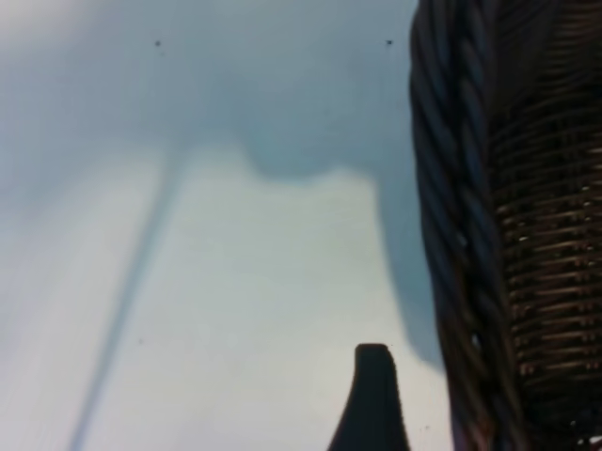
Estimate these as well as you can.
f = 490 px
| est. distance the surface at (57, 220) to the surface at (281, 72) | 113 millimeters |
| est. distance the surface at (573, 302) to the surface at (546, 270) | 17 millimeters |
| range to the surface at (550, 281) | 193 millimeters |
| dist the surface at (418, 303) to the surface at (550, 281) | 52 millimeters |
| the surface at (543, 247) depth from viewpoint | 192 millimeters |
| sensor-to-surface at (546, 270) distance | 193 millimeters |
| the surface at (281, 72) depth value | 190 millimeters |
